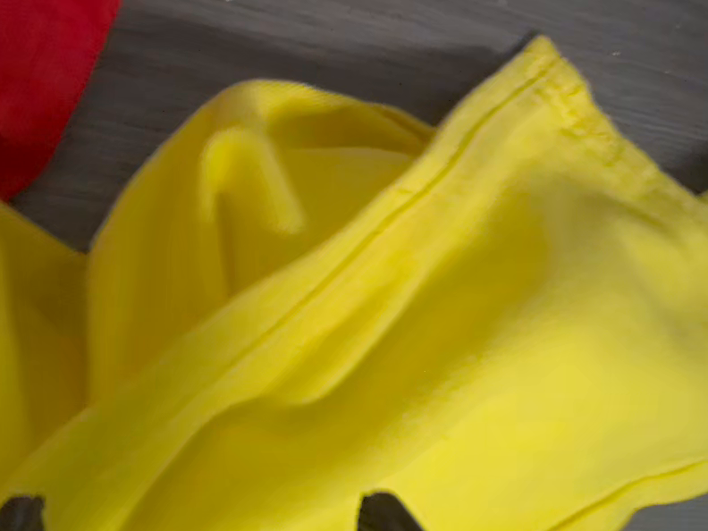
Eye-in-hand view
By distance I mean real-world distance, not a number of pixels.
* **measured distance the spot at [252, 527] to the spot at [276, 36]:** 16 centimetres.
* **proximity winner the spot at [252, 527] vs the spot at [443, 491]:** The spot at [252, 527].
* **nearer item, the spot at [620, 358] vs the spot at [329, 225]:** The spot at [329, 225].
